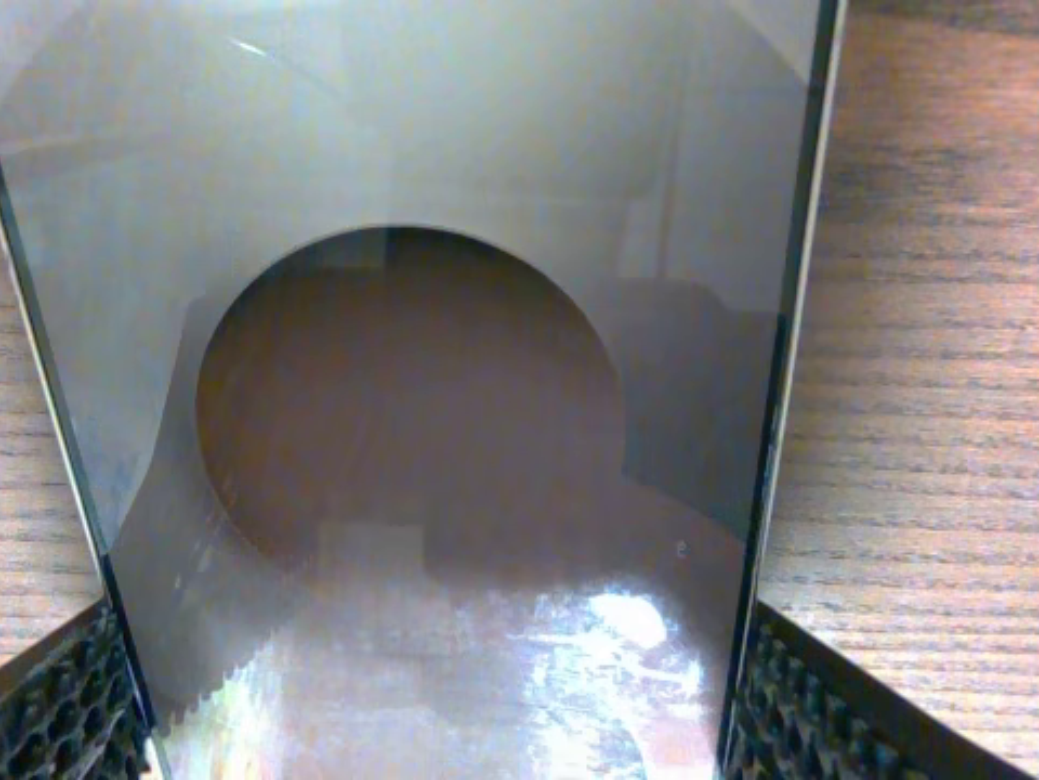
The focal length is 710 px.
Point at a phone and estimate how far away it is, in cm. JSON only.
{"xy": [408, 230], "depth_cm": 7.0}
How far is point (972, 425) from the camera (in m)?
0.084
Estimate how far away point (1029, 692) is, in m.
0.100
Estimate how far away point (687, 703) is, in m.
0.091
